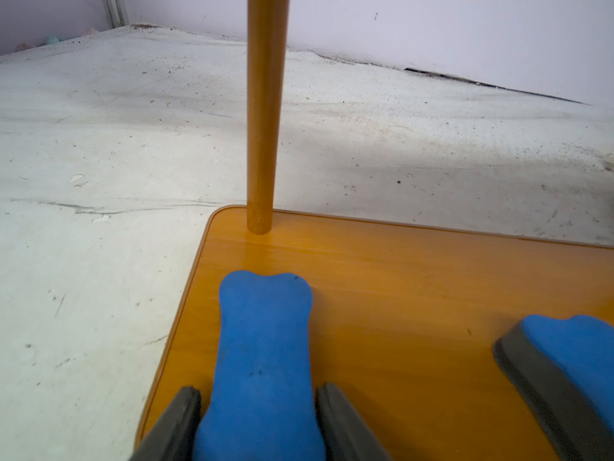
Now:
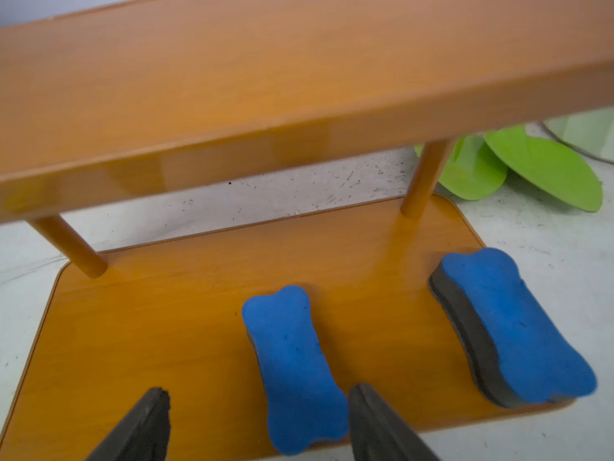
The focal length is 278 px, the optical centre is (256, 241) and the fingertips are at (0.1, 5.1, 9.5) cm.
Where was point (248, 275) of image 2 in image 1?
[470, 287]
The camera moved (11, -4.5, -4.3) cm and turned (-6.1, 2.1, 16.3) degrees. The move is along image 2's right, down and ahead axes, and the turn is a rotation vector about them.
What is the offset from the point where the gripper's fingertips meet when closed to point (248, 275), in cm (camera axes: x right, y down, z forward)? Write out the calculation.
Same point in image 1: (470, 287)
Lens distortion: small
With the camera's turn undone = (470, 287) rotated by (6.1, -2.1, -16.3) degrees = (454, 198)
Parallax in x = 454 - 248 = 206 px
Pixels from centre = 454 - 256 = 198 px
Depth = (focal length * move right - pixels from centre * move ahead) / parallax = (278 * 11 - 198 * (-4.3)) / 206 = (3058 - (-851.4)) / 206 = 3909.4 / 206 = 19.0 cm
Right of the camera = (x - centre x) * depth / focal length = (248 - 256) * 19.0 / 278 = -0.5 cm
Down from the camera = (y - centre y) * depth / focal length = (275 - 241) * 19.0 / 278 = 2.3 cm
Offset = (right, down, depth) - fingertips = (-0.5, 2.3, 19.0) - (0.1, 5.1, 9.5) = (-0.6, -2.8, 9.5) cm
Between the fingers? no
